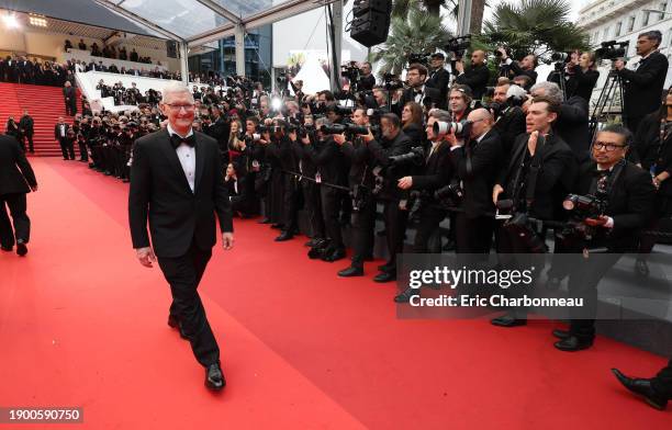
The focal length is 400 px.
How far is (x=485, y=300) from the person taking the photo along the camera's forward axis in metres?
3.30

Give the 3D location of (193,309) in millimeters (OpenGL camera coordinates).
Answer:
(-799, -533, -2223)

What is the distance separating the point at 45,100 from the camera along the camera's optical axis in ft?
58.6

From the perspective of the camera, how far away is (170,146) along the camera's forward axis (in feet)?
7.11

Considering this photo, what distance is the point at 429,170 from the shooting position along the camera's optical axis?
348 cm

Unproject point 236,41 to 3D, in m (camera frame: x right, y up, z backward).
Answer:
(-3.39, 5.93, -13.48)

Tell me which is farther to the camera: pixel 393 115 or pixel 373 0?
pixel 373 0

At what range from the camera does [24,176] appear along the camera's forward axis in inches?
170

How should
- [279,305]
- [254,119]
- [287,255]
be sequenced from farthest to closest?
1. [254,119]
2. [287,255]
3. [279,305]

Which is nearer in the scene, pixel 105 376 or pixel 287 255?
pixel 105 376

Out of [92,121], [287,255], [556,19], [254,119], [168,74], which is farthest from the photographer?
[168,74]

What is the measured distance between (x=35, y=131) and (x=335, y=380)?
1818 centimetres

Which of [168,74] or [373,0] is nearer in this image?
[373,0]

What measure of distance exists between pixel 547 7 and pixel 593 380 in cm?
804

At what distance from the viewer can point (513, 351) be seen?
269 centimetres

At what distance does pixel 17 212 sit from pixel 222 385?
382 centimetres

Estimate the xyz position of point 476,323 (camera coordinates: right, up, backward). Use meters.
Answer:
(1.09, -0.84, -3.08)

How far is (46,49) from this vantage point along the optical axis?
24.0 metres

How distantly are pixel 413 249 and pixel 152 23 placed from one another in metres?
17.1

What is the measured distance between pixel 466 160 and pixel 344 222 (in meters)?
1.87

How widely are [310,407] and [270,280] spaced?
182 cm

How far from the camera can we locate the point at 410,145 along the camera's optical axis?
3.54 m

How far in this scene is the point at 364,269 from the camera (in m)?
4.16
